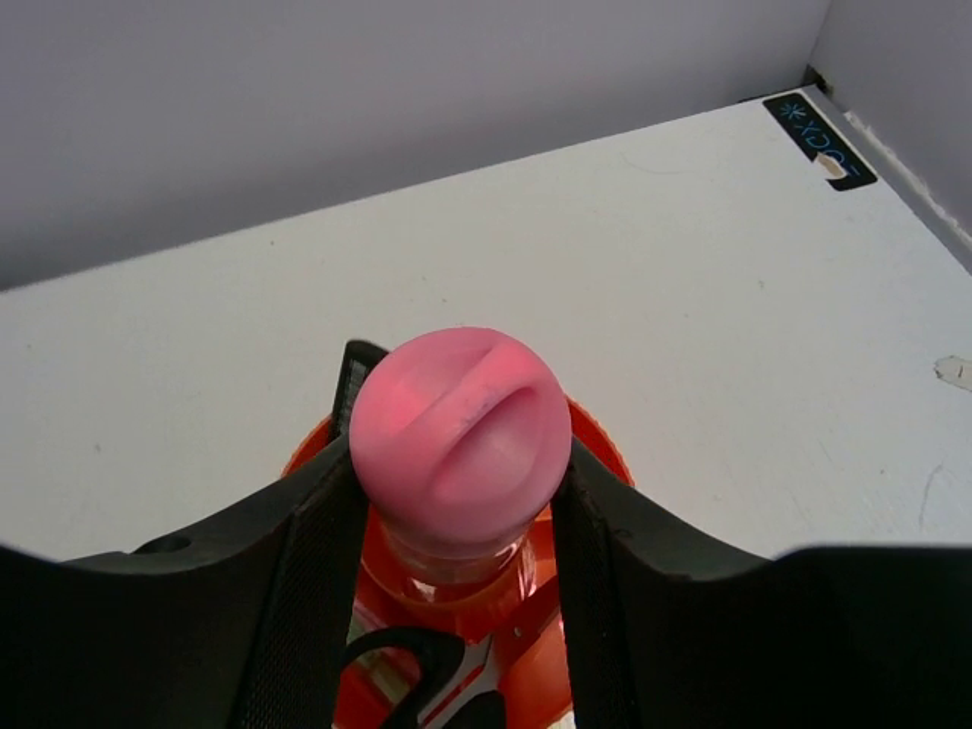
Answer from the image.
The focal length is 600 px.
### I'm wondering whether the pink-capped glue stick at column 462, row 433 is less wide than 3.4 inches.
Yep.

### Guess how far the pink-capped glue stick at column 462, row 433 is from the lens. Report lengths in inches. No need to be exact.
Close to 4 inches.

